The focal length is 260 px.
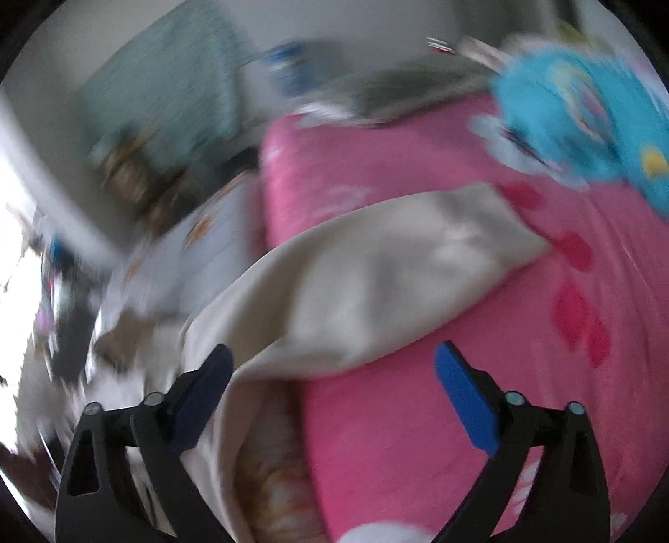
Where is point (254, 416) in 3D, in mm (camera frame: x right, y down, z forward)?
(-70, 128, 200)

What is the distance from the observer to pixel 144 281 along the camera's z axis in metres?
0.470

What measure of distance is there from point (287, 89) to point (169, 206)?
1177mm

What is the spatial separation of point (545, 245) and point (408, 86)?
0.403 meters

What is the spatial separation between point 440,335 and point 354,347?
67 millimetres

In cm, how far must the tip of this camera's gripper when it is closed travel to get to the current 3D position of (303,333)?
8.2

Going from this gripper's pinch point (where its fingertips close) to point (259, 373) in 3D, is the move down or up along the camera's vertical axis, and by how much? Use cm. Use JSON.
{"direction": "down", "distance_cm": 4.0}

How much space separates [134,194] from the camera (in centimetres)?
131.0

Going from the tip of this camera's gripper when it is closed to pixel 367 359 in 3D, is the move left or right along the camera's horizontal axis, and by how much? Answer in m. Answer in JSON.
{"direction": "right", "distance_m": 0.025}

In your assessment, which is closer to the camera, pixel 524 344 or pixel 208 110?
pixel 524 344

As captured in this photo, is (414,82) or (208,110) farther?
(208,110)

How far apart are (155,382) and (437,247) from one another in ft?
1.210

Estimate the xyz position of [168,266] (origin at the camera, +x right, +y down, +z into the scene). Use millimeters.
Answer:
(-340, -19, 459)

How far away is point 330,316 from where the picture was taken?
20.8cm

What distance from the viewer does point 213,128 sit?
4.771ft

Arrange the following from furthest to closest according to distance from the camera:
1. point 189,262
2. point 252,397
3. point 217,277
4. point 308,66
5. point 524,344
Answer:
point 308,66 → point 189,262 → point 217,277 → point 252,397 → point 524,344

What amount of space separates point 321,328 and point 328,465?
4.54 inches

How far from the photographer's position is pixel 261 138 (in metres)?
1.623

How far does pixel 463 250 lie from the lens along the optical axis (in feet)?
0.651

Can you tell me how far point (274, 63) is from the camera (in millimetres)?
1122

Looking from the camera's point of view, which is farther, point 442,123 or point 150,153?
point 150,153

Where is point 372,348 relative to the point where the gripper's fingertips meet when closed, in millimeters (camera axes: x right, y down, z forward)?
(28, 17, 50)

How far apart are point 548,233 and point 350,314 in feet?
0.722

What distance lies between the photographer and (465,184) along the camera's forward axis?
260 millimetres

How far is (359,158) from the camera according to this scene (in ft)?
1.143

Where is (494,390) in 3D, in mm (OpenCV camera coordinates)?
(56, 39, 68)

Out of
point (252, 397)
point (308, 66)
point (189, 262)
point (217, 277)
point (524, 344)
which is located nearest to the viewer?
point (524, 344)
